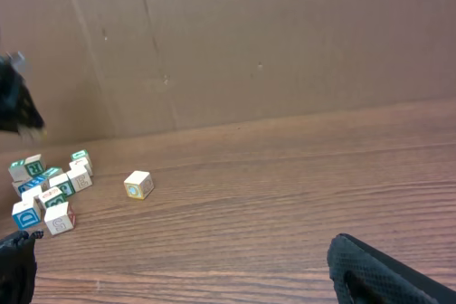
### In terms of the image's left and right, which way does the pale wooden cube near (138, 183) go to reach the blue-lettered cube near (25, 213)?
left

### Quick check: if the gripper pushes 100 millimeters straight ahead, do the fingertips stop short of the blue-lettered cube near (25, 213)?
yep

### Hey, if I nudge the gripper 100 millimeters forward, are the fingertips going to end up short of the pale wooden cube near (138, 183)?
yep

